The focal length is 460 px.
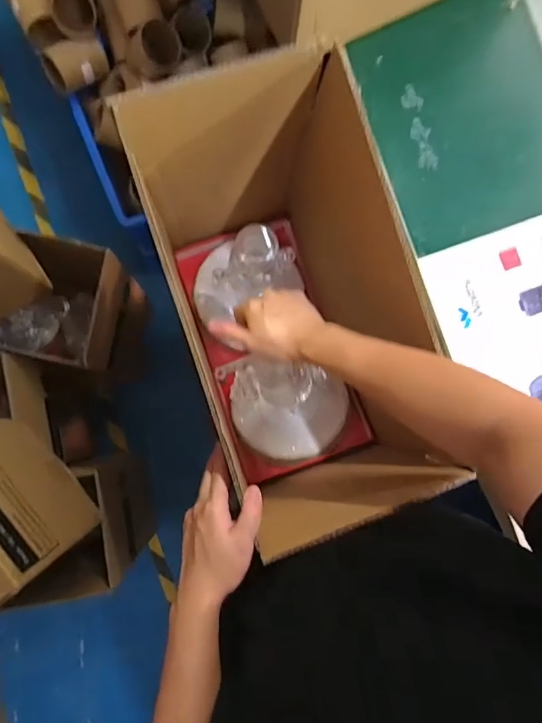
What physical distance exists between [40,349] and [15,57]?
0.881m

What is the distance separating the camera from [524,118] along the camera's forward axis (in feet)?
2.485

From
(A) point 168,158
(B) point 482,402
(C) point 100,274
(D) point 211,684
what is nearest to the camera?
(B) point 482,402

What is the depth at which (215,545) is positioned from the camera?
1.416ft

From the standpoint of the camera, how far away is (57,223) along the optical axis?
4.704 feet

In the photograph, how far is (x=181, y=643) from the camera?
40.6 cm

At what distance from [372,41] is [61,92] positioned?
2.236ft

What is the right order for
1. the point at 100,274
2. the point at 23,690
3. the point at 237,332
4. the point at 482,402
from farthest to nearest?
the point at 23,690 → the point at 100,274 → the point at 237,332 → the point at 482,402

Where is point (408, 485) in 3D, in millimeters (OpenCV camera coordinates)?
(205, 187, 676)

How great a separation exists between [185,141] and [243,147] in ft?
0.312

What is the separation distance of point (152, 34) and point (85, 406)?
87.4 centimetres

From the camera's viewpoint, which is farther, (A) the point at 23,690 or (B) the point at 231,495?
(A) the point at 23,690

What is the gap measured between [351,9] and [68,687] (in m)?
1.693

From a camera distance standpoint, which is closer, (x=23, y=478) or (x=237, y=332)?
(x=237, y=332)

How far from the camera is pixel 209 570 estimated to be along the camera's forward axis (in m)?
0.427

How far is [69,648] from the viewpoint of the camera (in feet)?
4.212

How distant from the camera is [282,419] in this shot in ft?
2.622

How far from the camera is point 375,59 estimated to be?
0.726 meters

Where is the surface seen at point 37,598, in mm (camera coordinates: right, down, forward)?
(-663, 675, 1260)

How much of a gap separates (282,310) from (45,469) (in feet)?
1.774

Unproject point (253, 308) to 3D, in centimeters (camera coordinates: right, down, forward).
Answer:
(-2.0, -5.7, 53.1)

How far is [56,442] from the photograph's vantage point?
1.041 m

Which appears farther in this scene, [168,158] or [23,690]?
[23,690]
